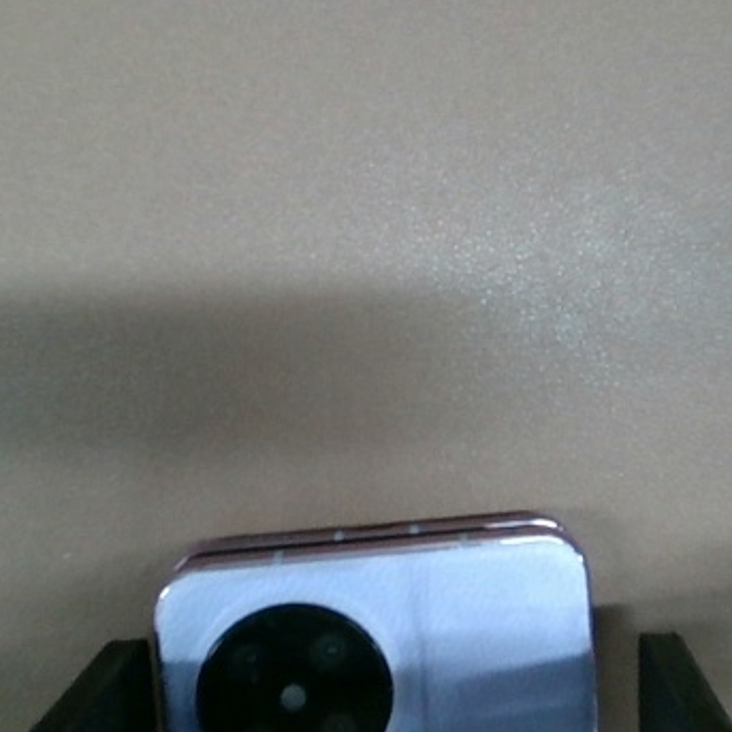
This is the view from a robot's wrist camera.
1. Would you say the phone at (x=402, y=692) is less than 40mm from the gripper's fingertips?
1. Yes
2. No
1
